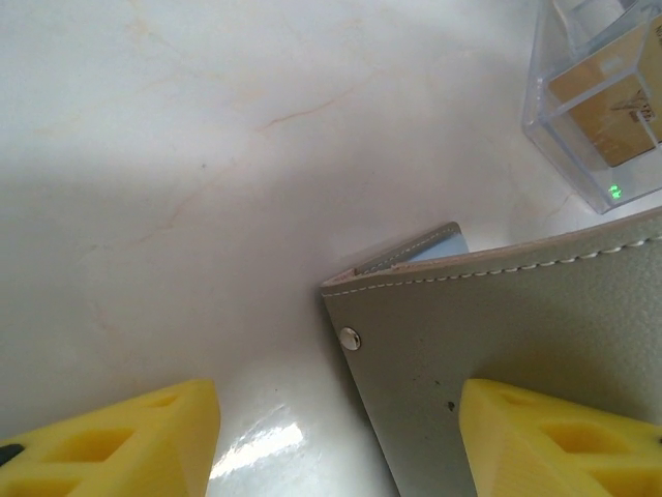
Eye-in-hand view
Should a planner that only sees the right half of the picture be able to grasp the card holder seen at [517, 321]?
1: yes 2: no
1

Swiping the tan credit card seen at [610, 114] toward the gripper: right or left, from the camera's view?
1: left 2: right
1

